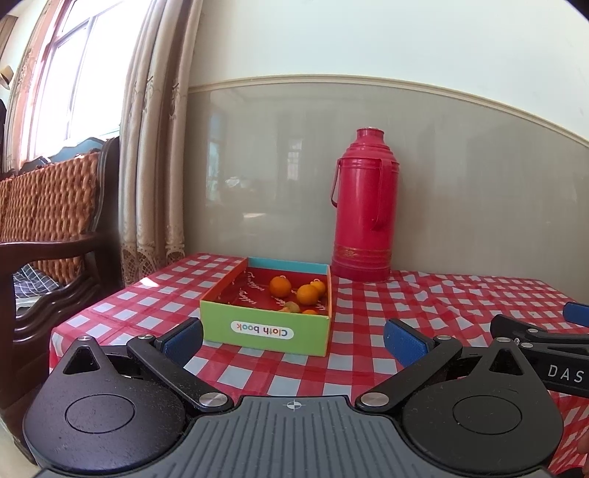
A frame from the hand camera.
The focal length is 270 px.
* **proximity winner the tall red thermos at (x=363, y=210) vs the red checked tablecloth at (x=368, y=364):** The red checked tablecloth.
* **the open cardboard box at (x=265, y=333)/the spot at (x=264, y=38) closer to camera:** The open cardboard box at (x=265, y=333).
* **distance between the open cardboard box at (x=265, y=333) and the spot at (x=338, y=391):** 0.116 meters.
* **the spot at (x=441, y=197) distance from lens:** 0.704 meters.
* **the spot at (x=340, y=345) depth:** 0.364 meters.
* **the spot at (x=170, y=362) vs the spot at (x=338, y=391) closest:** The spot at (x=170, y=362).
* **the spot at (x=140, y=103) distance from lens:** 0.639 meters.
